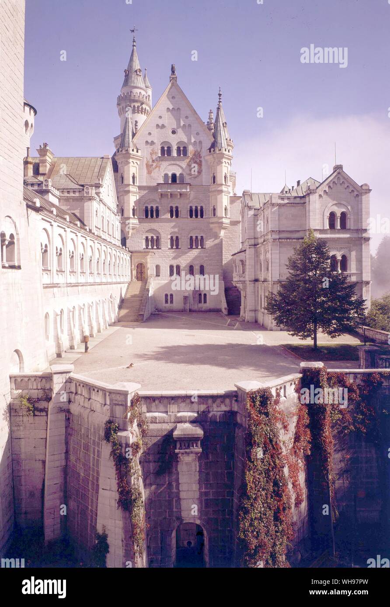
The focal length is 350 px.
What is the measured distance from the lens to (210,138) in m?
51.3

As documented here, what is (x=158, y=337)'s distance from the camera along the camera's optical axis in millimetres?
28641

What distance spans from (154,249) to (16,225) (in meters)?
36.7

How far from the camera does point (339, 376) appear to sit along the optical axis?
15.1m

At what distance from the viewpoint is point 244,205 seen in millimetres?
44656

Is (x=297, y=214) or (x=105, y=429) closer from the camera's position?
(x=105, y=429)

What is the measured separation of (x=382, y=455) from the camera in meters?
15.0

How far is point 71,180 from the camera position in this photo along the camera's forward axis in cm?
3750

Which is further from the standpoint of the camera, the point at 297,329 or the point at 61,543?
the point at 297,329

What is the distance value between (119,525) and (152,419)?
3.54 meters

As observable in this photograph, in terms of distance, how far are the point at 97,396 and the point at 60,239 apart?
14.1m

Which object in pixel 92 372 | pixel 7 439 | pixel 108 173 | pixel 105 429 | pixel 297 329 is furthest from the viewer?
pixel 108 173

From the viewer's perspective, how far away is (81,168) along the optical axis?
41344mm

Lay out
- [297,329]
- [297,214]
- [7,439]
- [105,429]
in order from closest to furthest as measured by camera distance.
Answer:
[105,429], [7,439], [297,329], [297,214]

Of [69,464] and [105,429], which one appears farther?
[69,464]

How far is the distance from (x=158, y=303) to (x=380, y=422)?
39491 millimetres

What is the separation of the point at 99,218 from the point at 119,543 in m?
32.8

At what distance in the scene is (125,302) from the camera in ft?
148

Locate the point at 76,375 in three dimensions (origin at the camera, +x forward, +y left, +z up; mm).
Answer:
(14203, 4783, -2908)

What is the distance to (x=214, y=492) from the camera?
1256 cm

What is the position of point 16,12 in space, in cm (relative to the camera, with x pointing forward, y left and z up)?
(1580, 804, 1313)

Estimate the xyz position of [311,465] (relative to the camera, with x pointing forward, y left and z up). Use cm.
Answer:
(1440, -476, -666)
